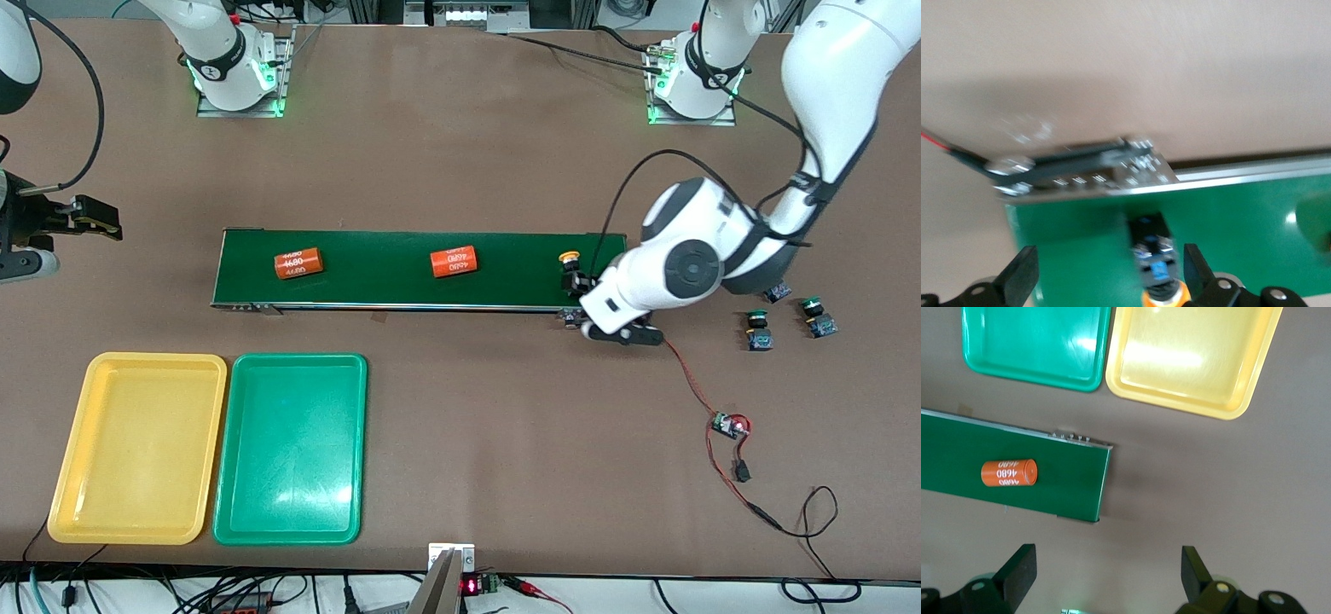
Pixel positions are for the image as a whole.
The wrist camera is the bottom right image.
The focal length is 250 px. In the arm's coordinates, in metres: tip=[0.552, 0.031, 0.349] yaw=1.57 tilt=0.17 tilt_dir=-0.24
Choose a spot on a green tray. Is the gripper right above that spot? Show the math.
Green tray: at (1035, 345)
Where the gripper would land: (1127, 443)
Gap right in the picture ≈ -0.168 m
Gap up in the picture ≈ 0.185 m
Picture right, in the arm's axes = (cos(yaw), sin(yaw)) = (cos(1.57), sin(1.57)) = (0.001, 1.000)
Picture up, in the arm's axes = (-sin(yaw), cos(yaw)) = (-1.000, 0.001)
Move = gap right * picture right + gap up * picture up = -0.168 * (0.001, 1.000) + 0.185 * (-1.000, 0.001) = (-0.185, -0.168) m
Target = tip + move = (0.552, 0.031) + (-0.185, -0.168) = (0.367, -0.137) m
Length of the move = sqrt((-0.185)^2 + (-0.168)^2) = 0.250 m
Lined up (within 0.02 m)? 0.250 >= 0.02, so no
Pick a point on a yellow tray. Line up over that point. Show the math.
Yellow tray: at (1196, 358)
Where the gripper would land: (1127, 443)
Gap right in the picture ≈ 0.127 m
Gap up in the picture ≈ 0.160 m
Picture right, in the arm's axes = (cos(yaw), sin(yaw)) = (cos(1.57), sin(1.57)) = (0.001, 1.000)
Picture up, in the arm's axes = (-sin(yaw), cos(yaw)) = (-1.000, 0.001)
Move = gap right * picture right + gap up * picture up = 0.127 * (0.001, 1.000) + 0.160 * (-1.000, 0.001) = (-0.160, 0.127) m
Target = tip + move = (0.552, 0.031) + (-0.160, 0.127) = (0.392, 0.158) m
Length of the move = sqrt((-0.160)^2 + 0.127^2) = 0.204 m
Lined up to begin with (within 0.02 m)? 0.204 >= 0.02, so no
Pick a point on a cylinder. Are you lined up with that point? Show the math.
Cylinder: at (1009, 472)
Where the gripper would land: (1127, 443)
Gap right in the picture ≈ -0.204 m
Gap up in the picture ≈ -0.034 m
Picture right, in the arm's axes = (cos(yaw), sin(yaw)) = (cos(1.57), sin(1.57)) = (0.001, 1.000)
Picture up, in the arm's axes = (-sin(yaw), cos(yaw)) = (-1.000, 0.001)
Move = gap right * picture right + gap up * picture up = -0.204 * (0.001, 1.000) + (-0.034) * (-1.000, 0.001) = (0.034, -0.204) m
Target = tip + move = (0.552, 0.031) + (0.034, -0.204) = (0.586, -0.173) m
Length of the move = sqrt(0.034^2 + (-0.204)^2) = 0.207 m
Lined up (within 0.02 m)? 0.207 >= 0.02, so no
